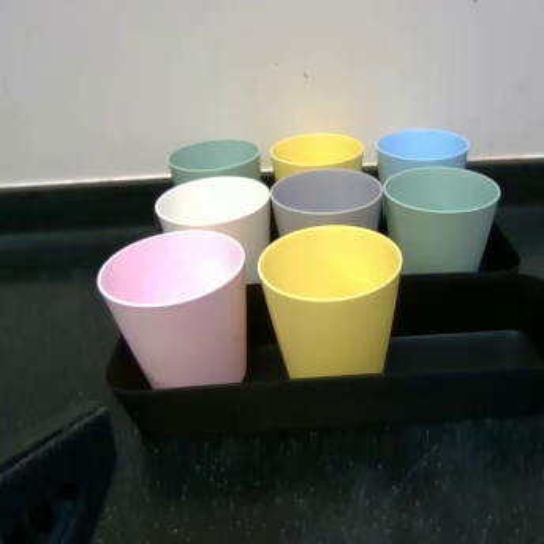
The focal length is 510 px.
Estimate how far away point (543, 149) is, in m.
0.494
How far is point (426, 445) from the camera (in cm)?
27.6
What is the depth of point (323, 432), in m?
0.287
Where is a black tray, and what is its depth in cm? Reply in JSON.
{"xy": [500, 356], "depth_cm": 33.0}
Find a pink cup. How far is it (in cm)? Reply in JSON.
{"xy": [174, 309], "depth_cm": 24.4}
